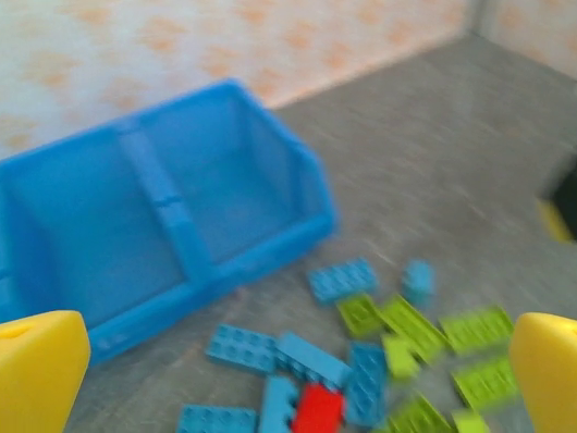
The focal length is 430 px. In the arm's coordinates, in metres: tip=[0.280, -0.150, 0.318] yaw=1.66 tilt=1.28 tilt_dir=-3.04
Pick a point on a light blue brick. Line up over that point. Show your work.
Light blue brick: at (334, 283)
Going straight down, the gripper lands: below the image
Error right in the image ≈ 0.024 m
Error up in the image ≈ 0.201 m
Image right, in the arm's axes = (cos(yaw), sin(yaw)) = (cos(1.66), sin(1.66)) = (-0.089, 0.996)
Image up, in the arm's axes = (-sin(yaw), cos(yaw)) = (-0.996, -0.089)
Move = error right × image right + error up × image up = 0.024 × (-0.089, 0.996) + 0.201 × (-0.996, -0.089) = (-0.202, 0.006) m
Goal = tip + move = (0.280, -0.150) + (-0.202, 0.006) = (0.078, -0.144) m
Length of the move = √((-0.202)² + 0.006²) = 0.202 m
Lined up before the move (within 0.02 m)? 0.202 ≥ 0.02, so no
